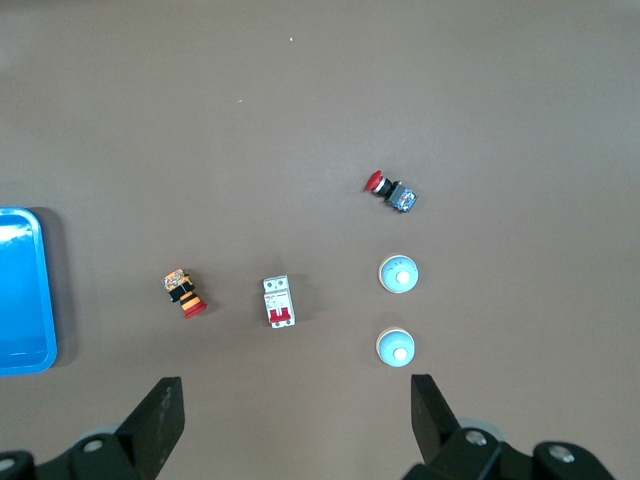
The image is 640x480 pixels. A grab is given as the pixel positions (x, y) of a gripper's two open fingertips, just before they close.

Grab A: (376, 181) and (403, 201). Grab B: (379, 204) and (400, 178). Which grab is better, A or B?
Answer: B

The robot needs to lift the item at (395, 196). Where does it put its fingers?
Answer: [[380, 205], [400, 177]]

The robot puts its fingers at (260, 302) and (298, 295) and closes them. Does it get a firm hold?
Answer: Yes

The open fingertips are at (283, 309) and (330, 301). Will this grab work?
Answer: No

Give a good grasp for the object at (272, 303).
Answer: [[261, 304], [297, 296]]

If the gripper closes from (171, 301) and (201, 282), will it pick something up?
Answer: Yes

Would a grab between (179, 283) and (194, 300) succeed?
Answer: No

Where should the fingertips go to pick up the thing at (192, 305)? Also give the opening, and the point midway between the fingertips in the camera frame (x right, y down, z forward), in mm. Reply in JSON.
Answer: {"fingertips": [[168, 271], [205, 312]], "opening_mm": 90, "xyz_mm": [-221, 83, 633]}

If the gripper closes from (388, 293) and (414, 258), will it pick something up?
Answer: Yes

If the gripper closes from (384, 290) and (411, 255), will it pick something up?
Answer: Yes

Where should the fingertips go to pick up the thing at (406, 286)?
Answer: [[383, 292], [410, 252]]

